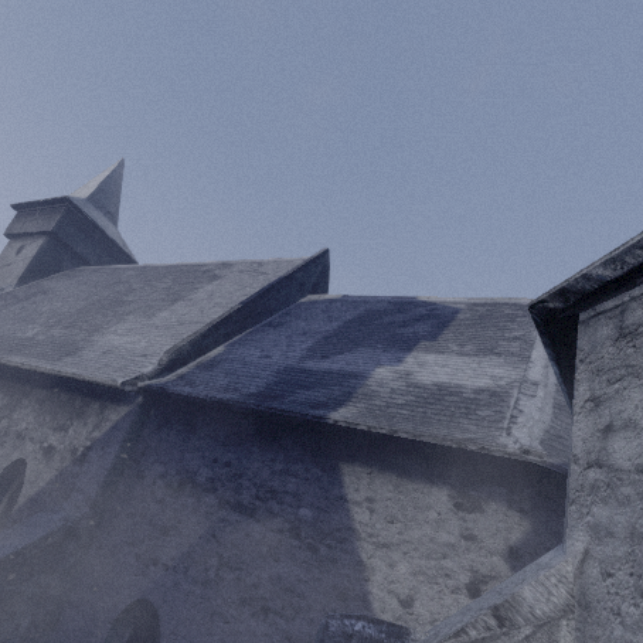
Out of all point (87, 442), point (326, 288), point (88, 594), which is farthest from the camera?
point (326, 288)

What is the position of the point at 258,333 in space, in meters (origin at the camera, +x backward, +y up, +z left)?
(-10.21, -0.30, 1.46)

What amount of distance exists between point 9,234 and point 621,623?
79.6 feet

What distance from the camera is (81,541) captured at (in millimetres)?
6765

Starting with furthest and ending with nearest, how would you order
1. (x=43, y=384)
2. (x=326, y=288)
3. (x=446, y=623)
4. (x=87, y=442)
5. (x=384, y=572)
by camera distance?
(x=326, y=288)
(x=43, y=384)
(x=87, y=442)
(x=384, y=572)
(x=446, y=623)

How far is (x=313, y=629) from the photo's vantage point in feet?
16.8

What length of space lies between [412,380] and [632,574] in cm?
524

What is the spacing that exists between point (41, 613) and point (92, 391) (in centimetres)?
379

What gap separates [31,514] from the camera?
730 centimetres

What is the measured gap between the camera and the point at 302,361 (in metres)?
8.33

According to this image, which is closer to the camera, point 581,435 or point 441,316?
point 581,435

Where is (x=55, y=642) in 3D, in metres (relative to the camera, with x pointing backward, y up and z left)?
(-6.25, -4.95, 4.09)

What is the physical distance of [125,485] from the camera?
24.0 ft

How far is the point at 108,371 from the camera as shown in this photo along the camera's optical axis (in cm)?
817

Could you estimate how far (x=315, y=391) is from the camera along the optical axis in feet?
23.3

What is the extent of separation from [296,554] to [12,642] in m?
4.51

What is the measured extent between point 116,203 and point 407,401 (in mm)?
21086

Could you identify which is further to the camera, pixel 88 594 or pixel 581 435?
pixel 88 594

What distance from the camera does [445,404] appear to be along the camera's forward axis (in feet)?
20.8

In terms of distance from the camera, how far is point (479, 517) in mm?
5178

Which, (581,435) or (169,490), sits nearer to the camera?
(581,435)

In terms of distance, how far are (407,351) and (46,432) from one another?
7110mm

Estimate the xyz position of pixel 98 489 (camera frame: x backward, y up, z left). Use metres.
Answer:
(-7.04, -2.81, 3.73)
